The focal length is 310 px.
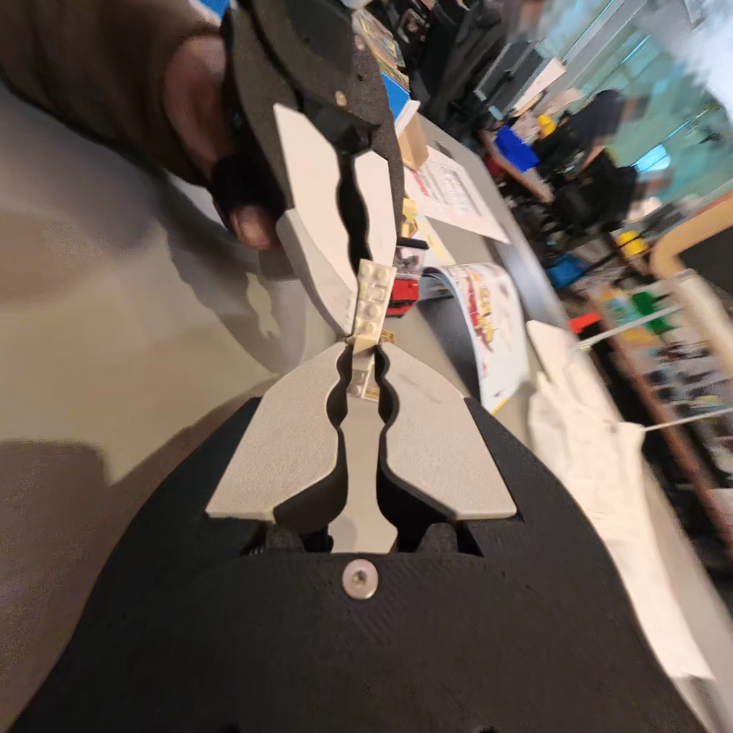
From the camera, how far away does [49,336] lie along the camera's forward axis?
14.4 centimetres

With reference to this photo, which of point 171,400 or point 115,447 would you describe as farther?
point 171,400

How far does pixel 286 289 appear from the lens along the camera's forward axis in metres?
0.236

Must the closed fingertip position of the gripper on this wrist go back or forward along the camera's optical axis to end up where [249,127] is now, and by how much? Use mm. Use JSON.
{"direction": "back", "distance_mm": 33}

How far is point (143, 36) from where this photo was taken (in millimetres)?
148

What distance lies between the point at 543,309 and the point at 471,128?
1954 mm

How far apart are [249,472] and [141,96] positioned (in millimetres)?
210

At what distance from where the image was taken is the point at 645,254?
13.258 ft

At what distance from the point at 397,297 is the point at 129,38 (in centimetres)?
20.2

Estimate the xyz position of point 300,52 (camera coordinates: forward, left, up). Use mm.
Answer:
(125, 27, 127)

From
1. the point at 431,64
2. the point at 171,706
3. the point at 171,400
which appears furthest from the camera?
the point at 431,64

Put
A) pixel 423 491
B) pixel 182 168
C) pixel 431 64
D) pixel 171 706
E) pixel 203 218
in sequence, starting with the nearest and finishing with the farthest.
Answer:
pixel 171 706, pixel 423 491, pixel 182 168, pixel 203 218, pixel 431 64

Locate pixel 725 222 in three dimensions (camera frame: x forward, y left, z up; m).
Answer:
(0.392, -0.458, 0.184)

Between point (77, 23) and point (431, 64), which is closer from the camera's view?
point (77, 23)

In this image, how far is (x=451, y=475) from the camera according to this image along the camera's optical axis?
0.071m

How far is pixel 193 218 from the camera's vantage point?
0.220 meters

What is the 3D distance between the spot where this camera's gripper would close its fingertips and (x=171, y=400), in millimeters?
105

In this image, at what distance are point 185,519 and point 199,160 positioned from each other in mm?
189

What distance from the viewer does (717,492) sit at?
113.6 cm

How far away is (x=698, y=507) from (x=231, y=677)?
1.782 meters

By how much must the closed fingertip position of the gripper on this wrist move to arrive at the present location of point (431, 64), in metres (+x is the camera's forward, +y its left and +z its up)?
(1.771, -0.404, 1.874)

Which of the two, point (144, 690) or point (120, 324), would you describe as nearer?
point (144, 690)

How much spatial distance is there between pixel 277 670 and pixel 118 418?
0.147 meters

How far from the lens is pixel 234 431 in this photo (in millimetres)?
83

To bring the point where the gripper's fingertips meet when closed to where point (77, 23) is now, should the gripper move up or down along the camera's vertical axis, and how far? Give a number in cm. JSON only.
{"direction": "up", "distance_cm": 16.2}

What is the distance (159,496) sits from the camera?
0.067 meters

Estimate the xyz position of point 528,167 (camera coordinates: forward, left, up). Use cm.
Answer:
(215.9, -113.8, 140.0)
